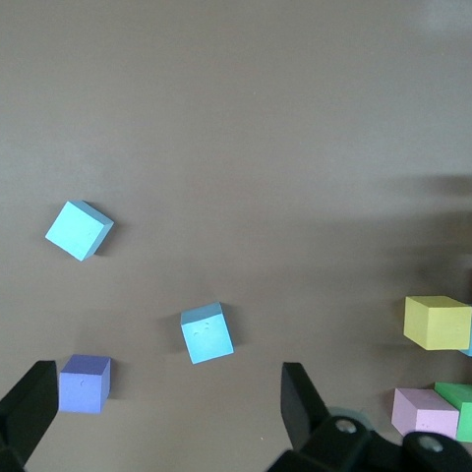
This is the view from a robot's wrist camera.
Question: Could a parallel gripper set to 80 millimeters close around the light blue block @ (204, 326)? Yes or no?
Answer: Yes

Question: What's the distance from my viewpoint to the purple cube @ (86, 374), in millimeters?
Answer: About 541 millimeters

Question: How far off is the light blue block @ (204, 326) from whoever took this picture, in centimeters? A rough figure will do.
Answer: About 53 centimeters

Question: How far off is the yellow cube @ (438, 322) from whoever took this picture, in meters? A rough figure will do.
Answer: About 0.52 meters

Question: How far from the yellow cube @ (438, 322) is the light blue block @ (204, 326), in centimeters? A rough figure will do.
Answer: About 32 centimeters

